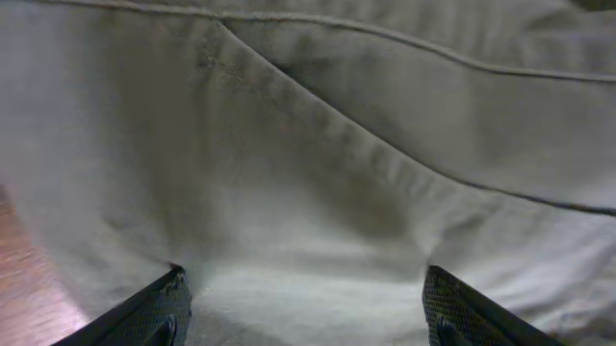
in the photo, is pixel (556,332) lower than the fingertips Yes
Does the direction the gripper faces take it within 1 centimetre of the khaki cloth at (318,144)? No
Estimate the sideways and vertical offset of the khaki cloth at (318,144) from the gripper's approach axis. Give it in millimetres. Right 4 millimetres, then up 32 millimetres
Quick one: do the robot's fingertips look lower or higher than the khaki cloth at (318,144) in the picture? Lower
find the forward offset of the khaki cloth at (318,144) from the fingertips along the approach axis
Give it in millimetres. Around 35 millimetres
